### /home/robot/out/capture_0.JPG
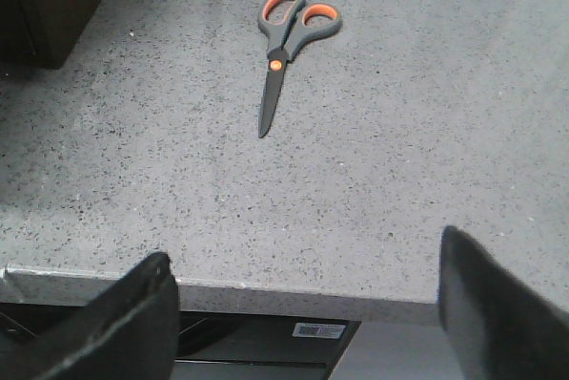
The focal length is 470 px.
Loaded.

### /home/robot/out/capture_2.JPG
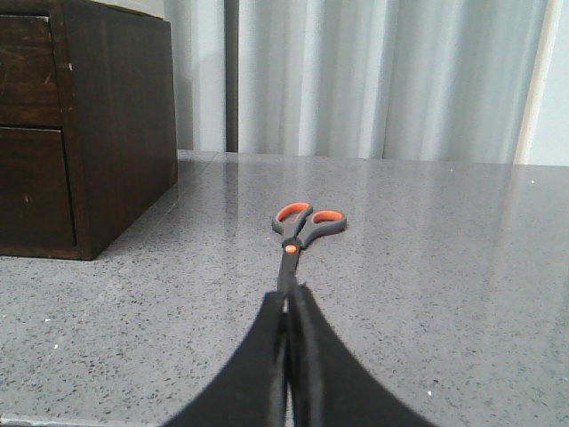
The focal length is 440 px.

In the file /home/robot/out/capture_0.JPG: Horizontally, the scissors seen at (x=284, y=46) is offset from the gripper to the left.
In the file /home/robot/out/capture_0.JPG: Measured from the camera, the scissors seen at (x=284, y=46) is 17 in away.
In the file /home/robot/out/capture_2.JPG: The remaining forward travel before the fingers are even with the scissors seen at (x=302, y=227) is 13 in.
